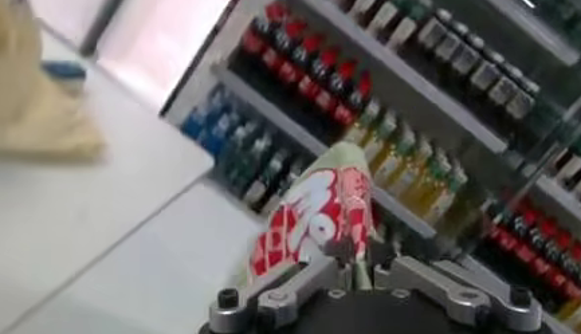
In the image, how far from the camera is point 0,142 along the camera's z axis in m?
0.454

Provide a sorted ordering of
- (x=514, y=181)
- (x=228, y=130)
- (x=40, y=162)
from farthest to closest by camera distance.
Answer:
(x=228, y=130) → (x=514, y=181) → (x=40, y=162)

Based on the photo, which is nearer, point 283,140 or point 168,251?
point 168,251

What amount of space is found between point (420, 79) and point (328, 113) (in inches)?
11.92

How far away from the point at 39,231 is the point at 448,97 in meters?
1.179

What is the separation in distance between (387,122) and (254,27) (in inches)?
19.89

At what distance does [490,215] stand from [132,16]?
1.791 meters

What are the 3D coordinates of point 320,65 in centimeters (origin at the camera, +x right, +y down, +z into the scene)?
(9.3, -31.5, 134.3)

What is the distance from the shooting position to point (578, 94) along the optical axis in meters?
1.161

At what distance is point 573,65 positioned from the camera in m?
1.258

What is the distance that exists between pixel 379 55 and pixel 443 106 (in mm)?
251

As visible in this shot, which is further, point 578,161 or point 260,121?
point 260,121

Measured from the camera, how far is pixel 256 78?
4.556 ft

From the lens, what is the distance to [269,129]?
159.4 centimetres

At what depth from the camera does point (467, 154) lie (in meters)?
1.650

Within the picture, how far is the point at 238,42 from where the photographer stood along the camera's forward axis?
1.388 metres

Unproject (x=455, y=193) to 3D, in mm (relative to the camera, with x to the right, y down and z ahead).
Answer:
(535, 87, 1387)

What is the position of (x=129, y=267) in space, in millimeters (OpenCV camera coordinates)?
(-154, 96, 450)

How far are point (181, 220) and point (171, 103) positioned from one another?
33.77 inches

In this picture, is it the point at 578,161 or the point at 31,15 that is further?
the point at 578,161

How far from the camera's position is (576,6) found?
1.199 metres

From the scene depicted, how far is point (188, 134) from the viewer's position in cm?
144.4

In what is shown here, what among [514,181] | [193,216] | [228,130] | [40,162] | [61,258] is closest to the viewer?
[61,258]
